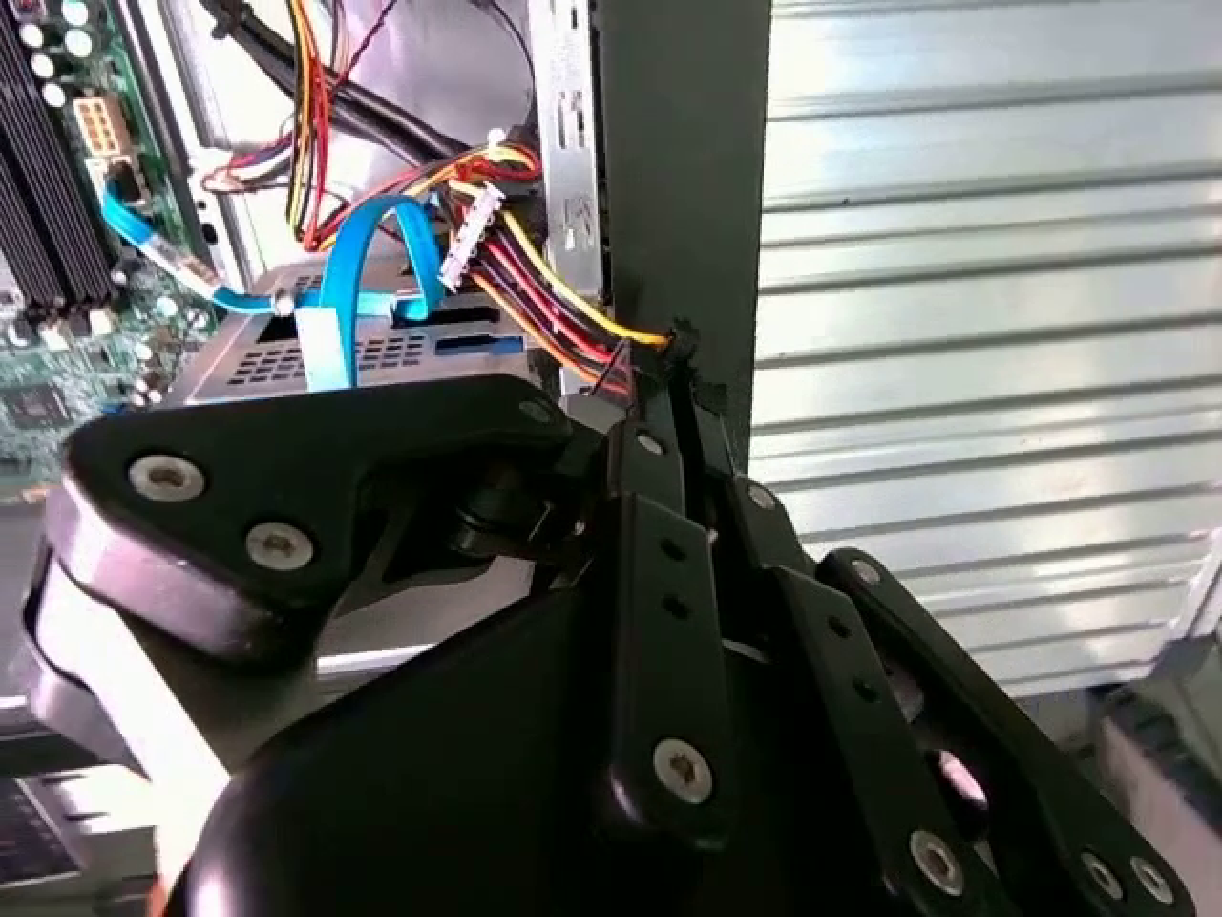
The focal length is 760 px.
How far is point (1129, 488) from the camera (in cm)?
46.3
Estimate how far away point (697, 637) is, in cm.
8.1
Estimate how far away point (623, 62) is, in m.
0.15
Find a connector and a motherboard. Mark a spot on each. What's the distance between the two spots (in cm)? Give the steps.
Connector: pixel (100, 113), depth: about 27.0 cm
Motherboard: pixel (100, 329), depth: about 29.6 cm
Offset in the image plane: about 7.6 cm
Depth offset = 29.6 - 27.0 = 2.6 cm
Distance = sqrt(offset in the image plane^2 + depth offset^2) = sqrt(7.6^2 + 2.6^2) = 8.0 cm
